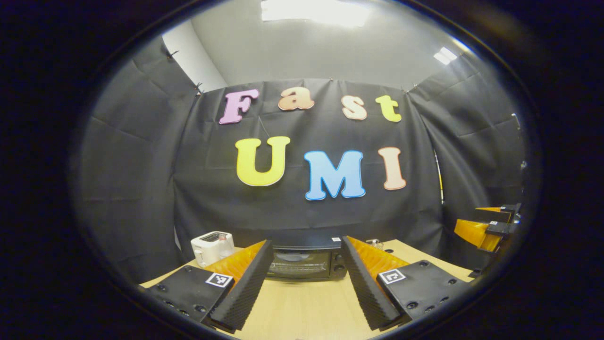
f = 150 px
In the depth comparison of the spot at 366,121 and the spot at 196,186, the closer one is the spot at 196,186.
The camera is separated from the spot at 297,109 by 101.9 centimeters.
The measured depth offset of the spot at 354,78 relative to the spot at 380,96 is 103.4 centimeters.
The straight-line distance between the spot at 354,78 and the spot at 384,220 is 266.9 centimeters.
